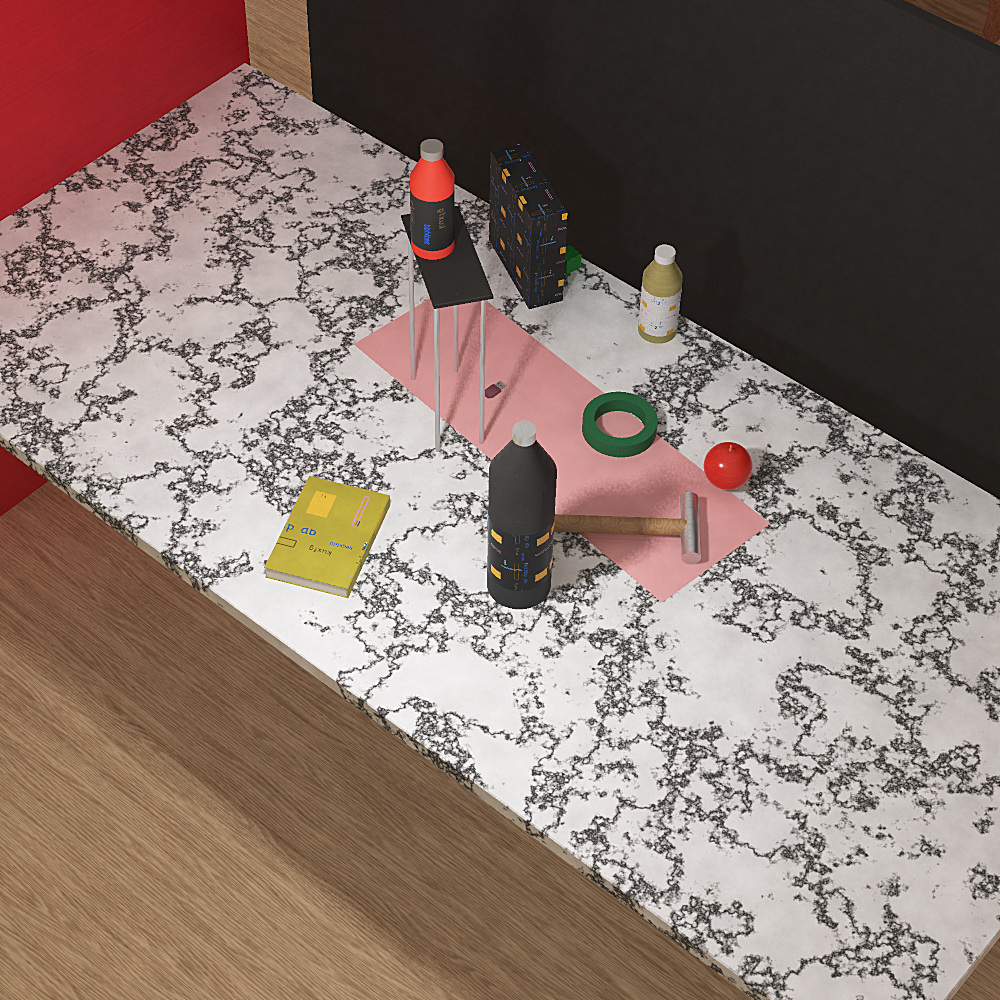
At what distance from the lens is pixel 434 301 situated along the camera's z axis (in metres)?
2.810

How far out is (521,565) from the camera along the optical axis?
2.790m

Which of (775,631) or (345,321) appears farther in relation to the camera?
(345,321)

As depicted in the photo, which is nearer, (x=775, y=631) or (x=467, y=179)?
(x=775, y=631)

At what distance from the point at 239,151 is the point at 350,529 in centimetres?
86.4

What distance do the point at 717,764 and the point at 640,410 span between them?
610 mm

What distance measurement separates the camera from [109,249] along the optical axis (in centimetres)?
332.1

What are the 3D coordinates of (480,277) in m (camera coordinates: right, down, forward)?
(-0.026, -0.300, 2.842)

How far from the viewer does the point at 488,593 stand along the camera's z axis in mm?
2878

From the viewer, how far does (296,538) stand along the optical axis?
114.50 inches

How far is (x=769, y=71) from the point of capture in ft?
10.060

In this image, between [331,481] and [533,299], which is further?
[533,299]

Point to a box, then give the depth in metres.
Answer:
[527, 225], 3.138 metres

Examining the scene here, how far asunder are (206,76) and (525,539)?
124.8 centimetres

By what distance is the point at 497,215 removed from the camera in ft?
10.725

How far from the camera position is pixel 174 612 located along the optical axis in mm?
3618

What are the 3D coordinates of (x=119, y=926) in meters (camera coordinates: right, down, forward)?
(-0.581, 0.651, 3.218)

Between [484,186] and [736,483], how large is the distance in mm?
954
